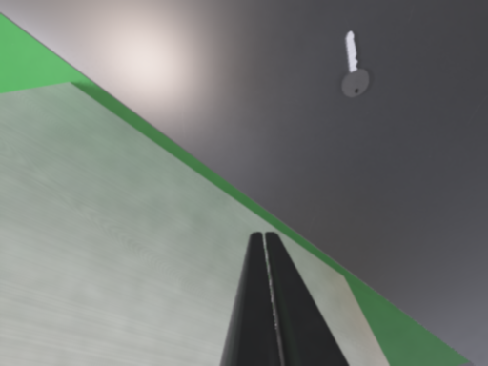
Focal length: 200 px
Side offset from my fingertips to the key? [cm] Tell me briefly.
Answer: Roughly 8.7 cm right for the key.
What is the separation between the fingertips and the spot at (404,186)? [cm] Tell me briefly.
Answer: Estimated at 23.9 cm.
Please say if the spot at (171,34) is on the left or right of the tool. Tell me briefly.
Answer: Left!
